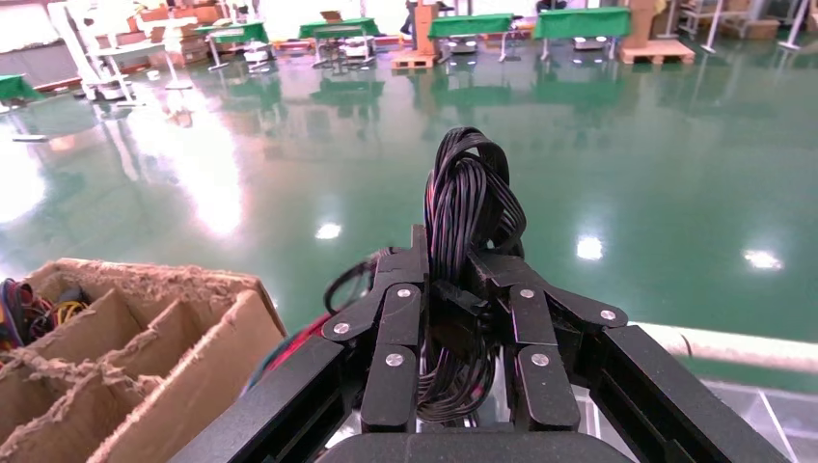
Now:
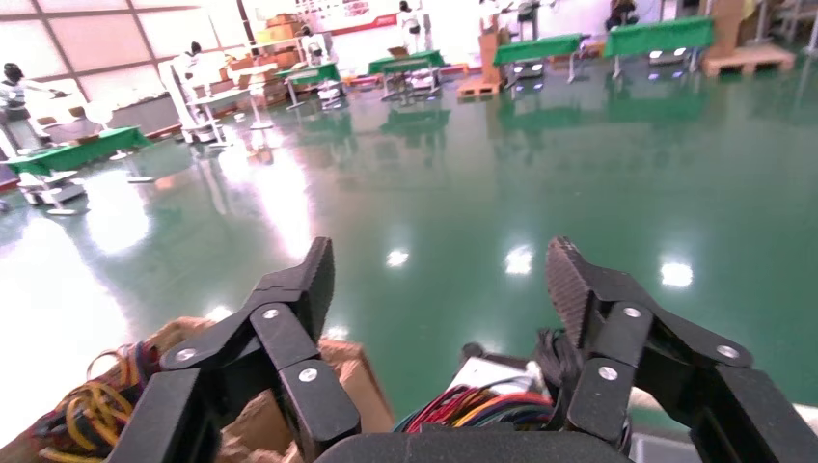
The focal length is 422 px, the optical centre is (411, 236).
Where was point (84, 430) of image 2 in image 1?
out of view
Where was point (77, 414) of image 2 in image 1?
out of view
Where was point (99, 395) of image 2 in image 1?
out of view
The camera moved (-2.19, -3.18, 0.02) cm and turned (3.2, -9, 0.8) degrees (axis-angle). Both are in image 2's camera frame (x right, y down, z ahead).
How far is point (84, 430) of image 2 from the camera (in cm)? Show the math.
Same point in image 1: out of view, so can't triangulate
Depth ≈ 35.8 cm
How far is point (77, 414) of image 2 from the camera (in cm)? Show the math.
Same point in image 1: out of view, so can't triangulate
Depth ≈ 36.2 cm
